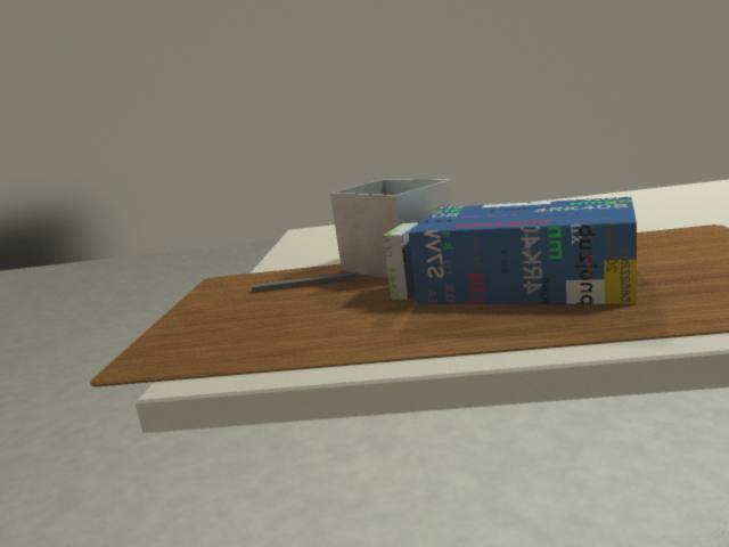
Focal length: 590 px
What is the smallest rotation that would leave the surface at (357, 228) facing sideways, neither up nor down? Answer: 0 deg.
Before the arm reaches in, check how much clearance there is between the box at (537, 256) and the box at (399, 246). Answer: 0.7 centimetres.
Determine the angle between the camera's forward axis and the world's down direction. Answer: 74 deg.
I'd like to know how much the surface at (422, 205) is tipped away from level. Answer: 90 deg.
